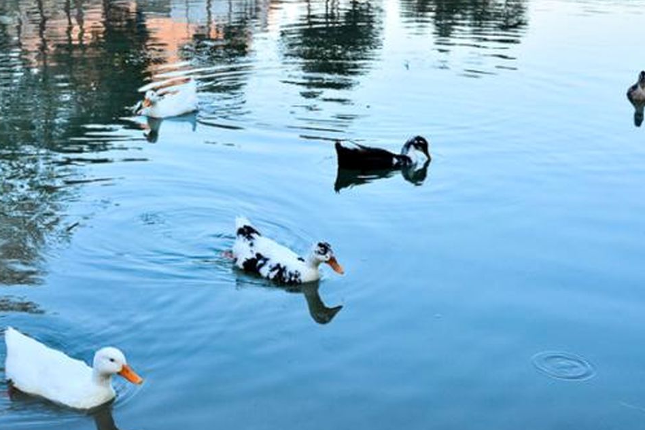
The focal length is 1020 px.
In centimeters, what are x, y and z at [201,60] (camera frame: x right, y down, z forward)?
(-281, -359, 2368)

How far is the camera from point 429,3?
33807 mm

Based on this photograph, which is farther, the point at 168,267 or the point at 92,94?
the point at 92,94

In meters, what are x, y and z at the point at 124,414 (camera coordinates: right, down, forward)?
(-1.72, 1.72, 8.75)

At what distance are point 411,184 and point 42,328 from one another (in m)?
6.90

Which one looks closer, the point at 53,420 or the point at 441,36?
the point at 53,420

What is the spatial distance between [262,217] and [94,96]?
796 centimetres

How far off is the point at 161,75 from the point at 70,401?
14.1m

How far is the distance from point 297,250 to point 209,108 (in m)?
7.68

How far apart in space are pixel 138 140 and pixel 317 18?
13958 millimetres

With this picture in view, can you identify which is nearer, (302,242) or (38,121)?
(302,242)

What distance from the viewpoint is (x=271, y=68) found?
22.5 metres

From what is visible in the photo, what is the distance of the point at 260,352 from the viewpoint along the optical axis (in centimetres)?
985

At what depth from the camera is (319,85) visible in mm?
20864

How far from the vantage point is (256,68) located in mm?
22398

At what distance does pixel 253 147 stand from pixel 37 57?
948 cm

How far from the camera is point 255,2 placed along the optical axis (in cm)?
3335

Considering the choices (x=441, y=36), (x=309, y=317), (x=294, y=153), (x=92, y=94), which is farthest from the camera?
(x=441, y=36)

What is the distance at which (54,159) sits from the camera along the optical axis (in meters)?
15.7

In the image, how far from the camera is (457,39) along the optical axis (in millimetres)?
26894

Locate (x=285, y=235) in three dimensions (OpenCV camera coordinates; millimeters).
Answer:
(-465, 258, 12903)

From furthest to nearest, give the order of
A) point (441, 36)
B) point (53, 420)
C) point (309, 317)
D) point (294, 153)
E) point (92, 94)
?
1. point (441, 36)
2. point (92, 94)
3. point (294, 153)
4. point (309, 317)
5. point (53, 420)

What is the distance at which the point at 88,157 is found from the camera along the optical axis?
15965 millimetres
